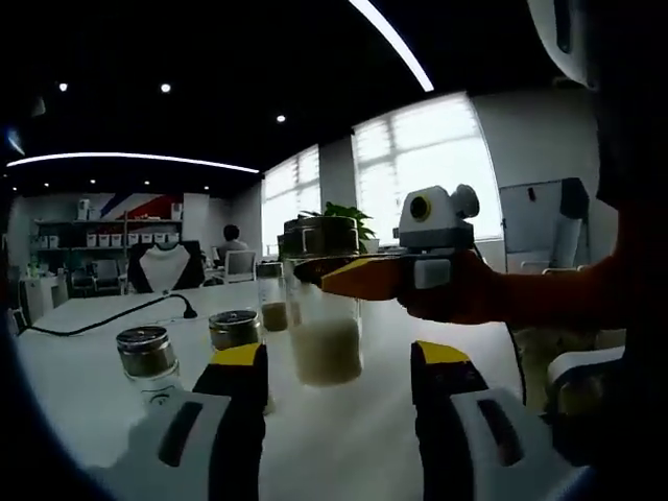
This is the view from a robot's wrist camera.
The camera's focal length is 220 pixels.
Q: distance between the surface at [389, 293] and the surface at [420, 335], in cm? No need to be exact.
22

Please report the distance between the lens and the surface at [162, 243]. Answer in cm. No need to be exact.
92

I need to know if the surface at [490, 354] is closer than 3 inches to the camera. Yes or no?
No.

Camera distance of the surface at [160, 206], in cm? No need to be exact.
360

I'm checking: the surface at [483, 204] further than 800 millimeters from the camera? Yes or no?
Yes.

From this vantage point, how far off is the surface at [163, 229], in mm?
3591

